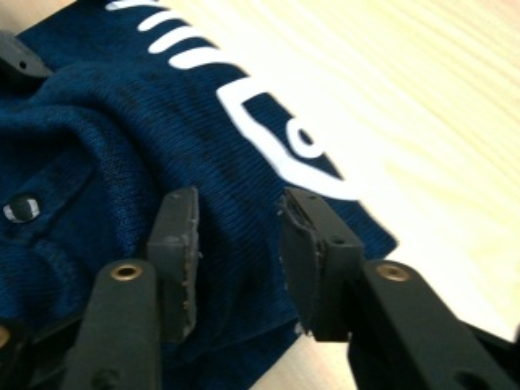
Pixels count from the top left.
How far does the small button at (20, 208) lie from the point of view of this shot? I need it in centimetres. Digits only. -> 14.0
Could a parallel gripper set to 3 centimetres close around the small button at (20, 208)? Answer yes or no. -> Yes.
